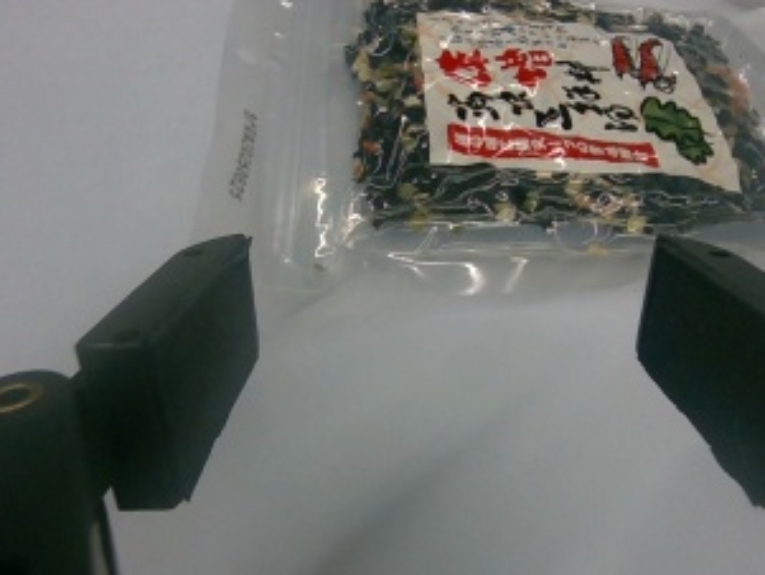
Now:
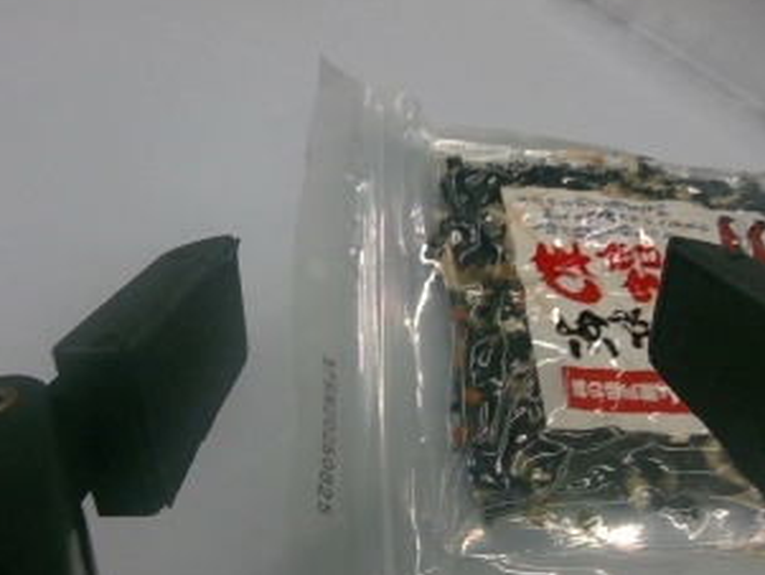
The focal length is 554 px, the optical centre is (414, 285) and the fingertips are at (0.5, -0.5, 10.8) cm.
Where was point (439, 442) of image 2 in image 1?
[340, 174]
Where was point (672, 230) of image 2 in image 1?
[567, 42]
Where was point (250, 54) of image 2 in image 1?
out of view
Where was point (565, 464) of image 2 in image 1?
[442, 187]
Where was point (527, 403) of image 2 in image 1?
[416, 150]
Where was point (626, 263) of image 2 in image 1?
[519, 62]
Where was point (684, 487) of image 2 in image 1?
[544, 208]
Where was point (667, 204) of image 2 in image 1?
[567, 25]
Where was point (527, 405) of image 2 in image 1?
[416, 152]
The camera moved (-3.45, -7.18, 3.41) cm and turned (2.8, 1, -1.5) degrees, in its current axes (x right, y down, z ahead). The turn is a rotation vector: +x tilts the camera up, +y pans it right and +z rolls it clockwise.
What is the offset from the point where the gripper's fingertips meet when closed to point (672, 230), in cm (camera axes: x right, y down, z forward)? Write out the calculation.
In image 1: (567, 42)
Lens distortion: small
Corrected for the turn = (567, 42) rotated by (-2.8, -1, 1.5) degrees = (560, 78)
Parallax in y = 78 - 230 = -152 px
Pixels from centre = 78 - 285 = -207 px
Depth = (focal length × move down - pixels from centre × move ahead) / parallax = (554 × (-7.18) - (-207) × 3.41) / (-152) = (-3977.72 - (-705.87)) / (-152) = -3271.85 / (-152) = 21.5 cm
Right of the camera = (x - centre x) × depth / focal length = (672 - 414) × 21.5 / 554 = 10.0 cm
Down from the camera = (y - centre y) × depth / focal length = (230 - 285) × 21.5 / 554 = -2.1 cm
Offset = (right, down, depth) - fingertips = (10.0, -2.1, 21.5) - (0.5, -0.5, 10.8) = (9.5, -1.6, 10.7) cm
Between the fingers? no
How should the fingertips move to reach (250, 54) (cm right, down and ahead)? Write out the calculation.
In image 1: out of view, so can't triangulate
Depth ≈ 26.3 cm
Right of the camera = (x - centre x) × depth / focal length = (250 - 414) × 26.3 / 554 = -7.8 cm
Down from the camera = (y - centre y) × depth / focal length = (54 - 285) × 26.3 / 554 = -11.0 cm
Offset = (right, down, depth) - fingertips = (-7.8, -11.0, 26.3) - (0.5, -0.5, 10.8) = (-8.3, -10.5, 15.5) cm
Between the fingers? no
